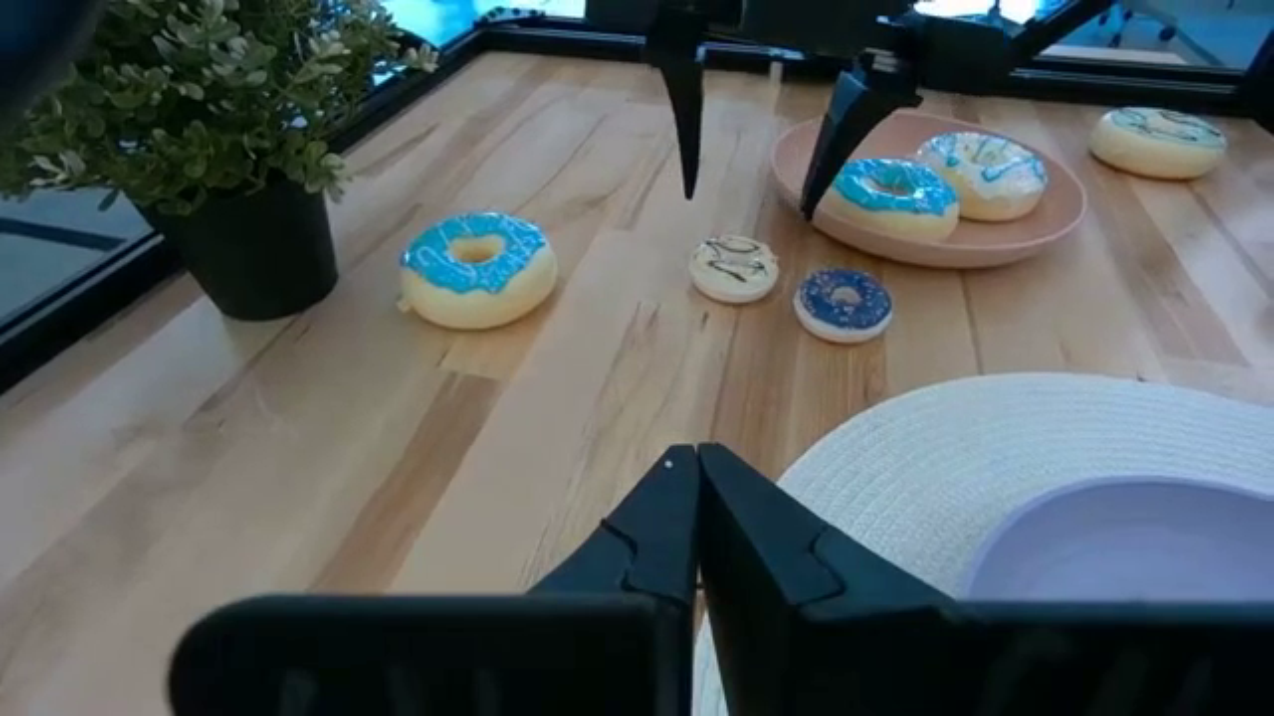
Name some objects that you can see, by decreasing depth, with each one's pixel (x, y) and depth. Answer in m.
1. white frosted donut: [1149, 142]; 0.452 m
2. pink plate: [1063, 203]; 0.397 m
3. white frosted donut: [994, 178]; 0.389 m
4. blue frosted donut: [868, 183]; 0.381 m
5. small white donut: [904, 199]; 0.366 m
6. small white donut: [729, 269]; 0.343 m
7. blue frosted donut: [428, 255]; 0.329 m
8. small white donut: [837, 305]; 0.323 m
9. white frosted donut: [468, 271]; 0.319 m
10. white round placemat: [920, 478]; 0.259 m
11. green potted plant: [213, 118]; 0.245 m
12. lavender plate: [1121, 537]; 0.226 m

